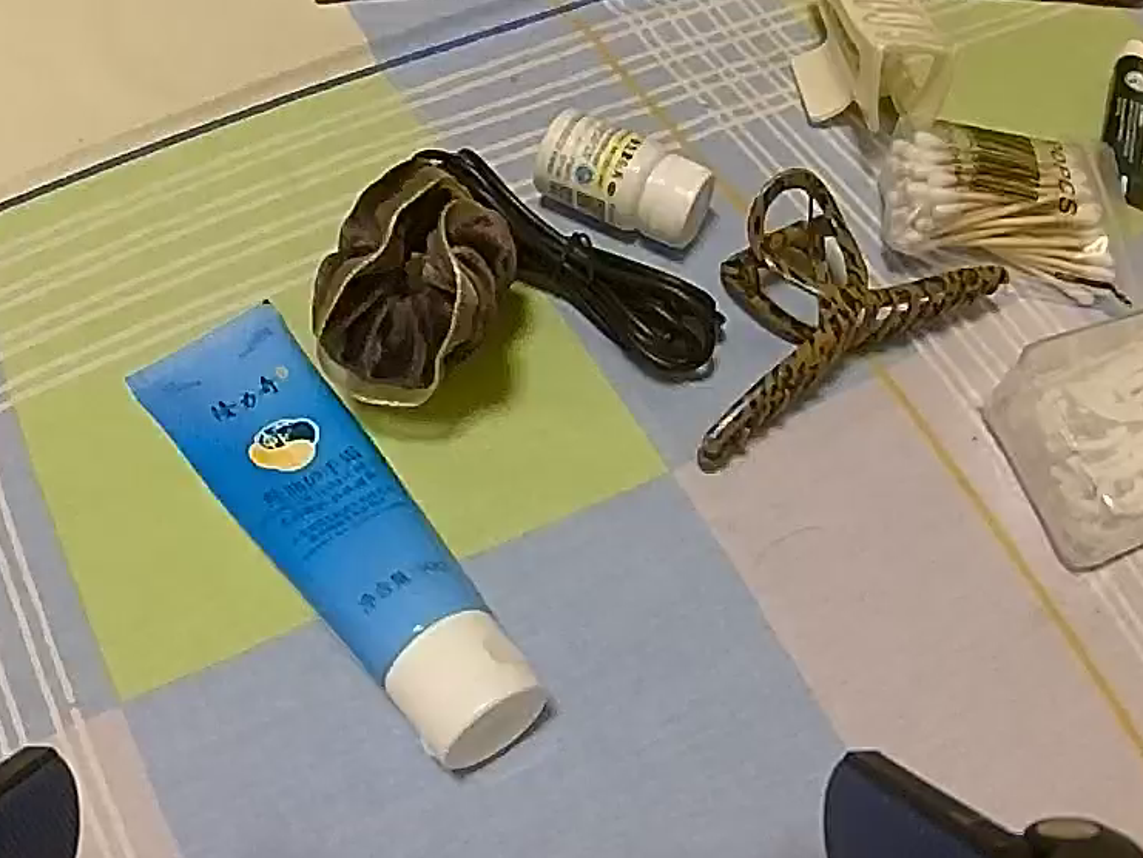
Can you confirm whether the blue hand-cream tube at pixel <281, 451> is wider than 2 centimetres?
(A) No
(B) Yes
(B)
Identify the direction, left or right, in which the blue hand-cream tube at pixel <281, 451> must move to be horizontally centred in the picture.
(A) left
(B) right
(B)
